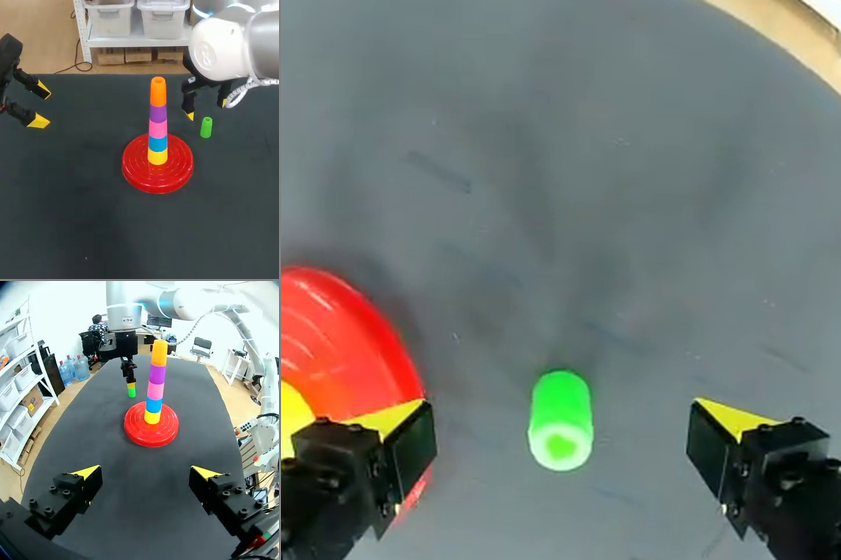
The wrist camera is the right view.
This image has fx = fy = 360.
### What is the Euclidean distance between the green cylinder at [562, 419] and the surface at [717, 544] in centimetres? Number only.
17.7

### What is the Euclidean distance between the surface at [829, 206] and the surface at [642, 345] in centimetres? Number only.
14.6

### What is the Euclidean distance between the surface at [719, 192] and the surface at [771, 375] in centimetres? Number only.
10.8

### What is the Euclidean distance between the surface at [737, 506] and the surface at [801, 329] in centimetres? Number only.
14.4

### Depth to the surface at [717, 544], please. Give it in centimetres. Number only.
17.7

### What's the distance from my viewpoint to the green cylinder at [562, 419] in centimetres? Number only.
12.2

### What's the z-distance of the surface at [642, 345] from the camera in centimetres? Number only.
17.2

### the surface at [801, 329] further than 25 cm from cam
no

